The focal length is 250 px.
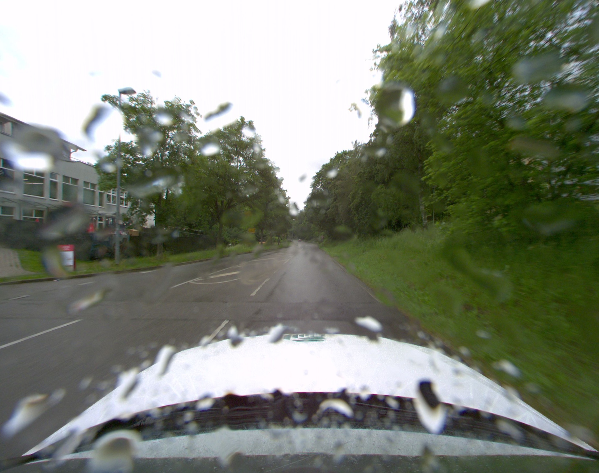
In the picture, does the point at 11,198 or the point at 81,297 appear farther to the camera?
the point at 11,198

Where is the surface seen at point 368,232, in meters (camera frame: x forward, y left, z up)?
(29.11, -7.85, 0.50)

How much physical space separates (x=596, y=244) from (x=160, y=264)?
16.3 meters

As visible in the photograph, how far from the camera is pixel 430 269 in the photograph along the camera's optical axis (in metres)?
9.61

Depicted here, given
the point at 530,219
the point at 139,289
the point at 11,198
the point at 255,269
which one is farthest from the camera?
the point at 11,198

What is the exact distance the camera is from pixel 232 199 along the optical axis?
26.5 meters

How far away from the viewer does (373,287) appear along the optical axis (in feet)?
25.7

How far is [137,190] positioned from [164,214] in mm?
1972

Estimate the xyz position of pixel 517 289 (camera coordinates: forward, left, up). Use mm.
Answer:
(5717, -4919, -1182)

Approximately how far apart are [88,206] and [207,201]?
1570 cm

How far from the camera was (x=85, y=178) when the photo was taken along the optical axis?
27.7 m

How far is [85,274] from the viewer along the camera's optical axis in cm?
1035

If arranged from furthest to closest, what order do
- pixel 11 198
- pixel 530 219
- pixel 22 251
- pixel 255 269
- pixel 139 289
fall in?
pixel 11 198, pixel 22 251, pixel 255 269, pixel 139 289, pixel 530 219

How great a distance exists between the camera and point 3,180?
19.7m

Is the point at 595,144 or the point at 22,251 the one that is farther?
the point at 22,251

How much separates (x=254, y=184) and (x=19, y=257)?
609 inches

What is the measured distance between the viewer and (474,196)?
27.6 feet

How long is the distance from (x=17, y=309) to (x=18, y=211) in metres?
22.6

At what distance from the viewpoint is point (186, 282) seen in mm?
8714

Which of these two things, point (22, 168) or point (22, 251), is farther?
point (22, 168)

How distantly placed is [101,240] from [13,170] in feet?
57.5

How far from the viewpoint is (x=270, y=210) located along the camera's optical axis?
45.8m

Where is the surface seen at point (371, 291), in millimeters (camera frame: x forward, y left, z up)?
(7362, -2084, -1569)
